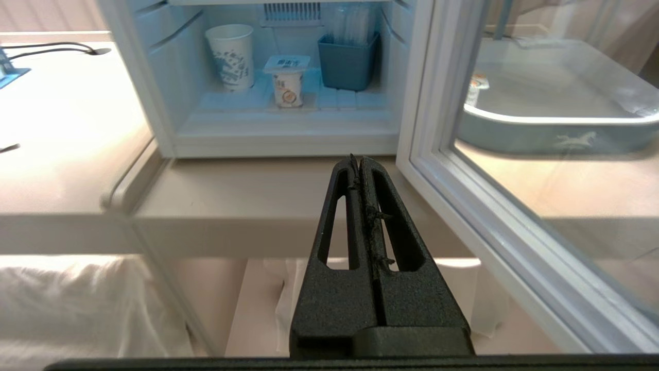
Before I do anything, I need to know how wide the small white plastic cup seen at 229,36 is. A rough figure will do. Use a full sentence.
The small white plastic cup seen at 229,36 measures 57 mm across.

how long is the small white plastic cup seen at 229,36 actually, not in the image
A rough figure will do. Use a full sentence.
The overall length of the small white plastic cup seen at 229,36 works out to 100 mm.

